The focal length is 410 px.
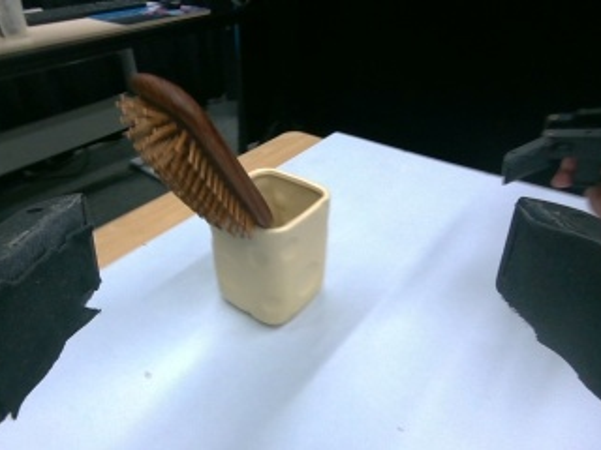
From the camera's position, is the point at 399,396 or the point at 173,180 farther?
the point at 399,396

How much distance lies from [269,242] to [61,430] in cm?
20.4

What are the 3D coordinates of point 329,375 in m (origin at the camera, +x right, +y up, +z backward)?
(0.023, -0.121, -0.327)

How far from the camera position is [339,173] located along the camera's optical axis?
595mm

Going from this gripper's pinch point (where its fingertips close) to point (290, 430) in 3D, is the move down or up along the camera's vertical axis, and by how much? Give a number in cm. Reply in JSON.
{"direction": "down", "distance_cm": 14.4}

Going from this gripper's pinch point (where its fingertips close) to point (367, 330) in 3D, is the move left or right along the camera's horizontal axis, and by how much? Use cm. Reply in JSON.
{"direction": "right", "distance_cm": 5.7}

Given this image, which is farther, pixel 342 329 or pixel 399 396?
pixel 342 329

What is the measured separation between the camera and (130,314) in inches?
14.65

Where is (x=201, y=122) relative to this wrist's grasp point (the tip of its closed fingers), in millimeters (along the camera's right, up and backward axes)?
(-56, 59, -110)

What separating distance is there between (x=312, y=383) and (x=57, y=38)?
3.679ft

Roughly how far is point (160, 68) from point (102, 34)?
1.15 m

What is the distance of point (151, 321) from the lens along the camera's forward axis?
36.6cm

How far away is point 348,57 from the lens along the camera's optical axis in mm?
1140

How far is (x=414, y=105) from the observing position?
40.51 inches

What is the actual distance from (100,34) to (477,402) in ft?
3.81

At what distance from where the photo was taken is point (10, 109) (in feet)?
4.72

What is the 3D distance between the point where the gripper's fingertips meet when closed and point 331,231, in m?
0.37

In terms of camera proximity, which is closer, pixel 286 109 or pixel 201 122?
pixel 201 122

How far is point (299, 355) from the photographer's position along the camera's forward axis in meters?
0.34

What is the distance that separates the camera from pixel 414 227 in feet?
1.61

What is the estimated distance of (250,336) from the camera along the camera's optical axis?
0.36 metres

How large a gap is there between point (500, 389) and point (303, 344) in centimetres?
15.5

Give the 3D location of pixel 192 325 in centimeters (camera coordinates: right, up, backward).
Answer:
(-9.8, -9.1, -36.3)

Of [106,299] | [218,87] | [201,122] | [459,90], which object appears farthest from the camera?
[218,87]

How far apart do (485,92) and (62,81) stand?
1.53 metres

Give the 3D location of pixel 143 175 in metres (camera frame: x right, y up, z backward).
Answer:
(-0.749, 0.237, -1.890)

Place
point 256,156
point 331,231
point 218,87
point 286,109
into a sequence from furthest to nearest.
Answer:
1. point 218,87
2. point 286,109
3. point 256,156
4. point 331,231
